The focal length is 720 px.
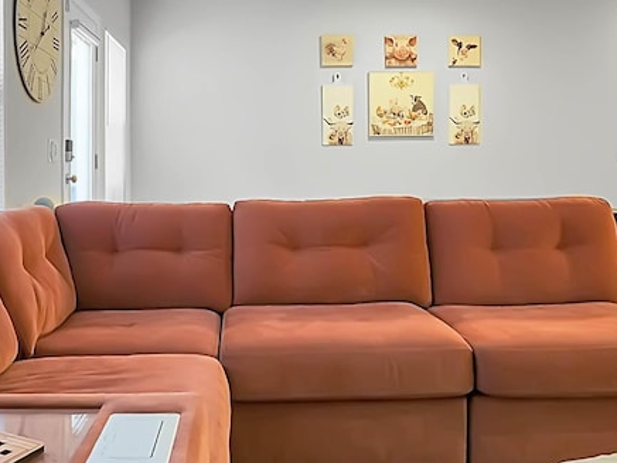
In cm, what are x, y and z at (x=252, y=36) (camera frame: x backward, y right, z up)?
(-642, -50, 174)

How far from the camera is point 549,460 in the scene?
2292 mm

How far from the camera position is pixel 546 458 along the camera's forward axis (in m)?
2.29

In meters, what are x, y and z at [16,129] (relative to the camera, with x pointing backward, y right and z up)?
(-3.33, -1.35, 0.47)

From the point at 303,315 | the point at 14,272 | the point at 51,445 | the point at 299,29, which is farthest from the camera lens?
the point at 299,29

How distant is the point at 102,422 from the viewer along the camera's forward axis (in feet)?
3.64

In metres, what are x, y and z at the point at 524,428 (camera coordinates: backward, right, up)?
(-2.28, 0.68, -0.62)

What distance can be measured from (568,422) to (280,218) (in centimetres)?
129

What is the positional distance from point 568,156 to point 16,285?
5.60 meters

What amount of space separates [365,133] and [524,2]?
1.86 m

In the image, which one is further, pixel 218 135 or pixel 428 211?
pixel 218 135

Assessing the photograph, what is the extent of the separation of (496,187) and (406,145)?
0.91m

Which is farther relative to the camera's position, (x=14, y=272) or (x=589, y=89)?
(x=589, y=89)

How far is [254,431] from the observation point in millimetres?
2253

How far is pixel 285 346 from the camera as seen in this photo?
2223mm

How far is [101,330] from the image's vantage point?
2.40 m

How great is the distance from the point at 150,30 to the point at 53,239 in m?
4.11

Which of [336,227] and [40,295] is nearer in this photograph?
[40,295]

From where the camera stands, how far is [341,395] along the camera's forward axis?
7.27 feet

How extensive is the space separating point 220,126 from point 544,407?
4.73 metres

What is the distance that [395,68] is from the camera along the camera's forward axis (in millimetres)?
6457

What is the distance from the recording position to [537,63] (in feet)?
21.4

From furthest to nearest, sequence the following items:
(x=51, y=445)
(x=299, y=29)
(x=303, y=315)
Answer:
1. (x=299, y=29)
2. (x=303, y=315)
3. (x=51, y=445)
